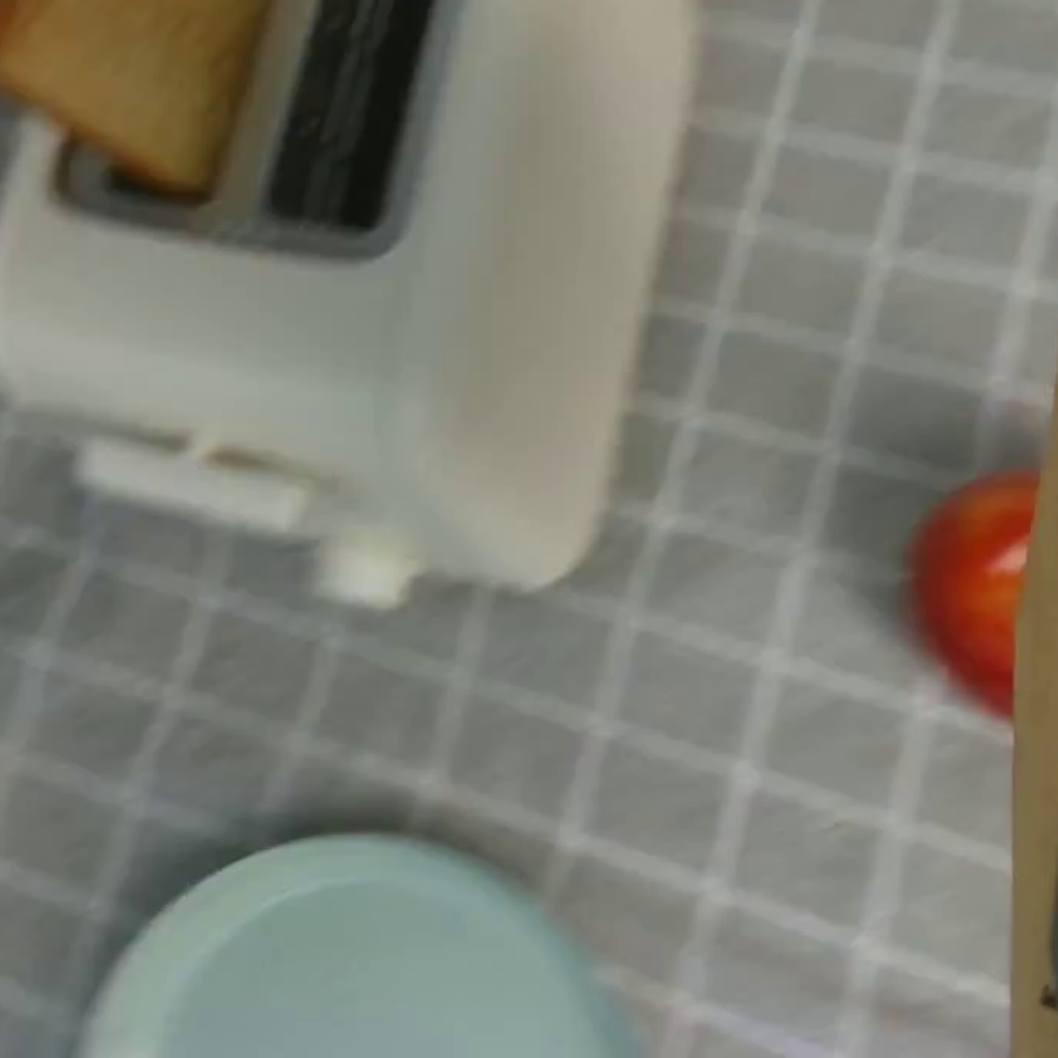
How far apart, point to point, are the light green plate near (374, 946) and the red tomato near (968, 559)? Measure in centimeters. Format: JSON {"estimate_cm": 22.7}
